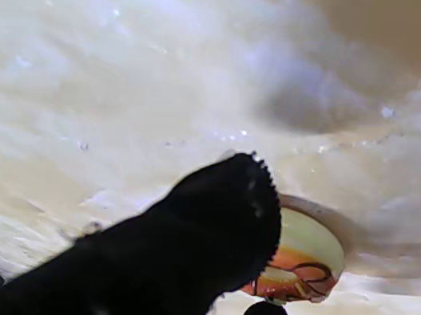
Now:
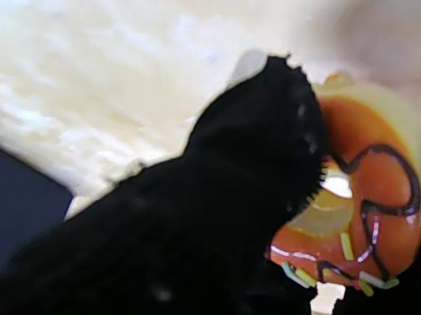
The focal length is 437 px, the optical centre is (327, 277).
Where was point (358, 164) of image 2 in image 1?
moved
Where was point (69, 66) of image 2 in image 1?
out of view
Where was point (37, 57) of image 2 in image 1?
out of view
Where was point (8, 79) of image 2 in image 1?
out of view
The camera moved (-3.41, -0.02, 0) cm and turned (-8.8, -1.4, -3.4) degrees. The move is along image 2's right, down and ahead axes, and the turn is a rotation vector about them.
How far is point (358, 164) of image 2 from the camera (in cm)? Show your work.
Same point in image 1: it moved, so can't triangulate
Estimated depth ≈ 10.7 cm
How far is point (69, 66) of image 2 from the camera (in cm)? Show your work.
Same point in image 1: out of view, so can't triangulate
Estimated depth ≈ 14.3 cm
